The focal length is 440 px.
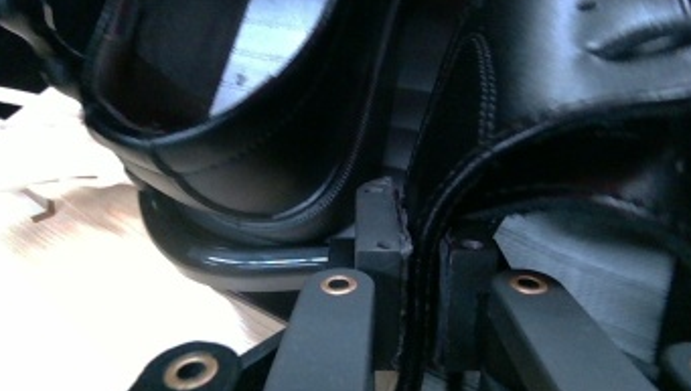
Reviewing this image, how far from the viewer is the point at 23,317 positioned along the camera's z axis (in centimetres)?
30.6

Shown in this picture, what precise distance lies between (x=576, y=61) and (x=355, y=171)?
0.322 feet

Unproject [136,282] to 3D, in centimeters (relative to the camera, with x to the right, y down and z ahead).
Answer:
(-14.3, 6.0, 31.1)

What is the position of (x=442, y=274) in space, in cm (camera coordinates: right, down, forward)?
(1.9, 1.5, 8.3)

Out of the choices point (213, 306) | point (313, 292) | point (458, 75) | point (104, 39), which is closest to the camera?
point (313, 292)

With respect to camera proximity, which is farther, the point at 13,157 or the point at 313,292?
the point at 13,157

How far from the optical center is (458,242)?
0.265 feet

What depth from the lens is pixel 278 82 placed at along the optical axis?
0.115 m

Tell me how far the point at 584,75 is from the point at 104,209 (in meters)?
0.360

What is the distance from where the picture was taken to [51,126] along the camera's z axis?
0.986 feet

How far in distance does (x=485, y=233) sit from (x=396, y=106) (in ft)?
0.367

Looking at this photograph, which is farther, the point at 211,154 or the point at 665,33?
the point at 211,154

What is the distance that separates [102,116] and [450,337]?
104 millimetres

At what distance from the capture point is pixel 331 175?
0.531 ft

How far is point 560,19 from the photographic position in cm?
8.4

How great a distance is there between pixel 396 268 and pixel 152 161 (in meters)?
0.072

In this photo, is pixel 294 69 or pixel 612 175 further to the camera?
pixel 294 69

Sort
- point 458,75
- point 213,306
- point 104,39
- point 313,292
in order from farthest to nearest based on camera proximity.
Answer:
1. point 213,306
2. point 104,39
3. point 458,75
4. point 313,292

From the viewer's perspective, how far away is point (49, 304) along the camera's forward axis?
0.309m

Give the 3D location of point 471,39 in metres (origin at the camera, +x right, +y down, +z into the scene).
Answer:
(0.029, -0.036, 0.101)

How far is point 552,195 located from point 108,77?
12.8 centimetres

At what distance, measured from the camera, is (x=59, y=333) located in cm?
29.6

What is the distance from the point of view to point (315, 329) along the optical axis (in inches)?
2.52
